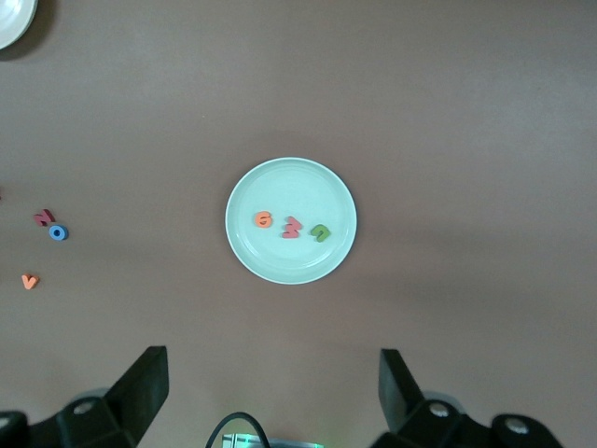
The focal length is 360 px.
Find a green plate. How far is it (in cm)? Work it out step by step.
Pixel: (280, 259)
Edge pixels: (225, 220), (356, 220)
Size in the image = 356 - 225 = 131 px
Physical size ~ 19.9 cm
Distance = focal length * physical size / size in the image = 360 * 19.9 / 131 = 54.7 cm
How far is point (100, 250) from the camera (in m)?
0.591
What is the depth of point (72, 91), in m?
0.529
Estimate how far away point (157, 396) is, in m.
0.139
